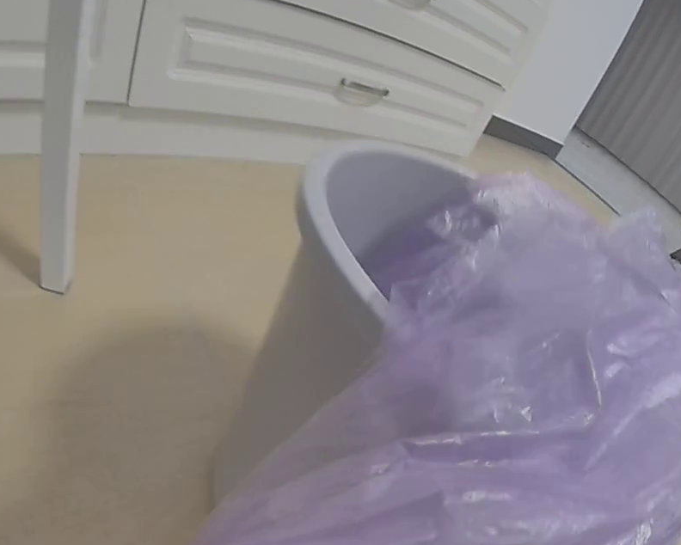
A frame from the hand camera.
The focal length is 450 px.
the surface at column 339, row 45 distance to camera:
689 millimetres
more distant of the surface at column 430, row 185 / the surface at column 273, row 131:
the surface at column 273, row 131
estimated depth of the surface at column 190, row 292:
449 millimetres
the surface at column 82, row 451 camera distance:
267 millimetres
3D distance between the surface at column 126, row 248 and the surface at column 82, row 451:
255 millimetres
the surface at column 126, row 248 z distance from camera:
458 millimetres
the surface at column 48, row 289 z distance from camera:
361 millimetres
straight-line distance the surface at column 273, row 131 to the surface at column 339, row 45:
176 millimetres
